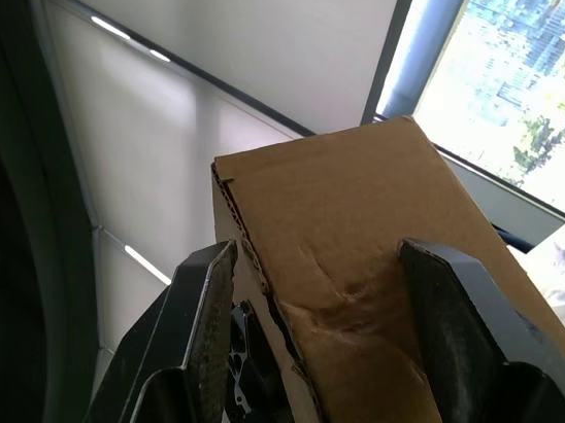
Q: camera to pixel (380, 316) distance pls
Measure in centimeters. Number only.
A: 9.8
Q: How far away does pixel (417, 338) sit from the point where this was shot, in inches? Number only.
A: 3.5
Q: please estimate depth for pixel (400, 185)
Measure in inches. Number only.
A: 4.9
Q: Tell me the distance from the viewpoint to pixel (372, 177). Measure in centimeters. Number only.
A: 12.5
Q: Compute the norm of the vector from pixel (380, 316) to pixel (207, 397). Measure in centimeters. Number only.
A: 4.8
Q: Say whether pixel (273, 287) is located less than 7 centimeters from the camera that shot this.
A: No.
